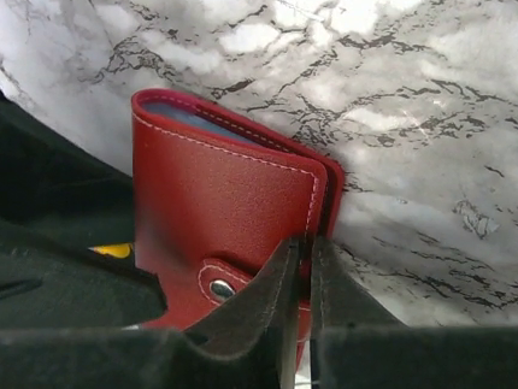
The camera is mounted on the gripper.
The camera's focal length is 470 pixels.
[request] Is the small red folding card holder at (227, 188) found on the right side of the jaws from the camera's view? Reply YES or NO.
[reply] NO.
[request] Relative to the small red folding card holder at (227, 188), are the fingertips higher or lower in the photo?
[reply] Lower.
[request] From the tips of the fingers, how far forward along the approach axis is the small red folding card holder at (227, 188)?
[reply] Approximately 9 mm.
